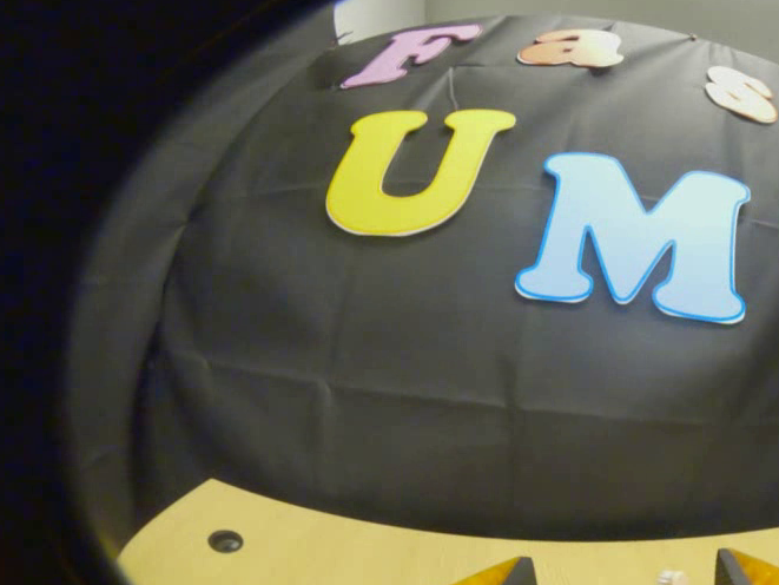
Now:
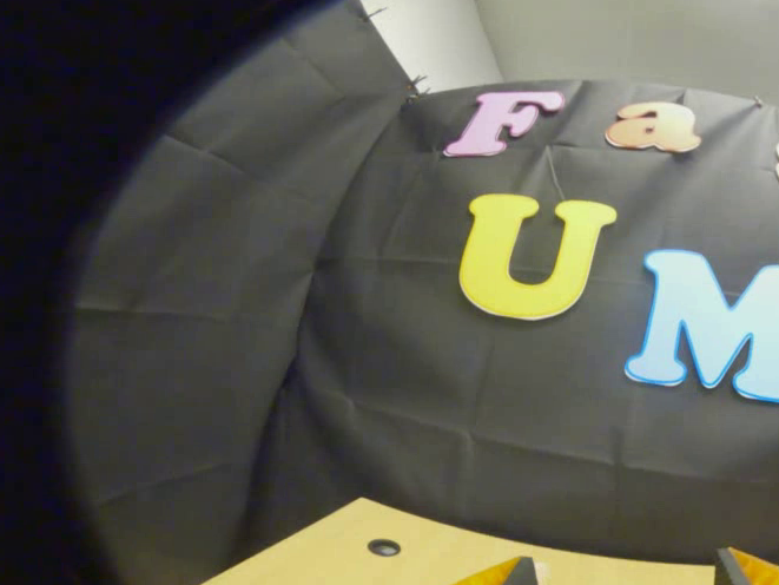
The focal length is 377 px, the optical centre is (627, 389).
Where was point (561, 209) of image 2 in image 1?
[452, 118]
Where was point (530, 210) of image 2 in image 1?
[418, 123]
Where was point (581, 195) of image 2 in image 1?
[478, 105]
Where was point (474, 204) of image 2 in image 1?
[357, 124]
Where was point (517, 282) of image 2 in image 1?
[391, 195]
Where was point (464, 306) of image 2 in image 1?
[329, 230]
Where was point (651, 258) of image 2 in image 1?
[552, 162]
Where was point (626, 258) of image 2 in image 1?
[523, 164]
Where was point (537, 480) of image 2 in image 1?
[413, 437]
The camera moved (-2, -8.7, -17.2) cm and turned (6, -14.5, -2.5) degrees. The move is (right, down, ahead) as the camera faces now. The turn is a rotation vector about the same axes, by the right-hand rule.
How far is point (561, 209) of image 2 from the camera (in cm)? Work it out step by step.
In image 1: (452, 118)
Lens distortion: too large to triangulate
Depth ≈ 81.9 cm
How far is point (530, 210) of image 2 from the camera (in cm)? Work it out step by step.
In image 1: (418, 123)
Lens distortion: too large to triangulate
Depth ≈ 80.9 cm
